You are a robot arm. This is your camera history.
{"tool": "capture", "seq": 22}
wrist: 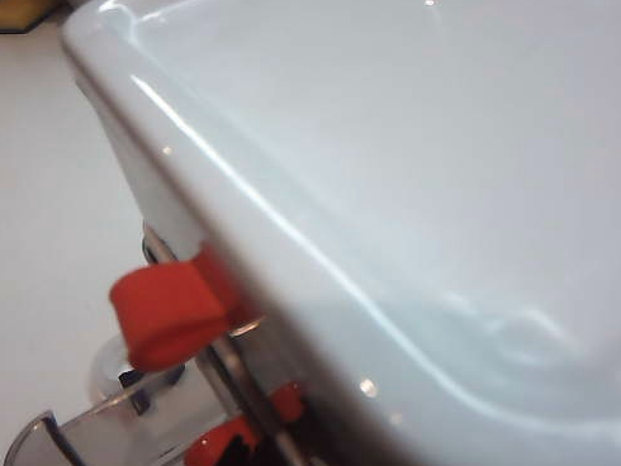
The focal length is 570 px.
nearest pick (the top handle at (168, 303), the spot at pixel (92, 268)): the top handle at (168, 303)
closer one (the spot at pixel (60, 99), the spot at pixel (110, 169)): the spot at pixel (110, 169)
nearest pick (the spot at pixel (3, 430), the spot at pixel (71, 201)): the spot at pixel (3, 430)
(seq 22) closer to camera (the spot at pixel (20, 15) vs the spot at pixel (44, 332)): the spot at pixel (44, 332)
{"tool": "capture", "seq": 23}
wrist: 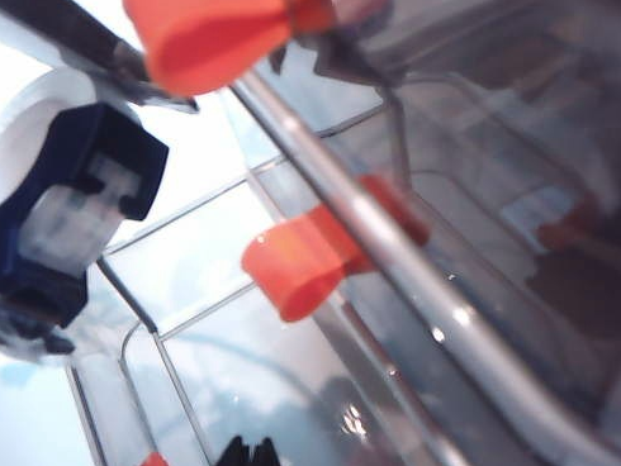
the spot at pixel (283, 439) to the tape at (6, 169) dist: 19 cm
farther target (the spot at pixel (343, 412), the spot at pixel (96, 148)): the spot at pixel (343, 412)
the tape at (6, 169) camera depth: 11 cm
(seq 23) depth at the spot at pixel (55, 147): 10 cm
